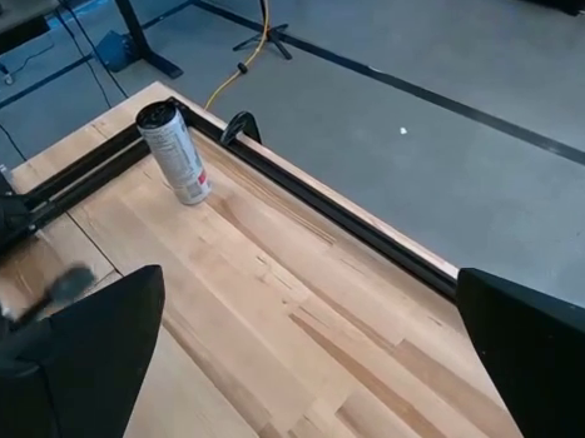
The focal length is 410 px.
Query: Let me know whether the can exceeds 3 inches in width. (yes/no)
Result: No
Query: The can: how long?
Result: 6.3 inches, roughly.
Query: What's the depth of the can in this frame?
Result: 20.7 inches.
